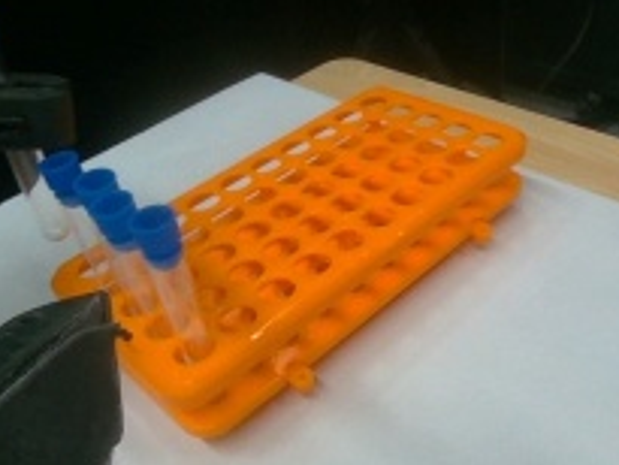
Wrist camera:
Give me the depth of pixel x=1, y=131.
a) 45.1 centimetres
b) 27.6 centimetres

b

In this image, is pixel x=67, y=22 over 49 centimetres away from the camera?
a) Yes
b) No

a

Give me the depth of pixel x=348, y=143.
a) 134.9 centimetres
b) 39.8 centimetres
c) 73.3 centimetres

b

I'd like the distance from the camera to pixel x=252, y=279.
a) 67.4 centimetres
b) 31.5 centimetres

b

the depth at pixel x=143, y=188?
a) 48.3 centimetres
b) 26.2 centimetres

a

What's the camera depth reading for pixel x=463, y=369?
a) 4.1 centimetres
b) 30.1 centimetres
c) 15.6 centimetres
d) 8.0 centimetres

b

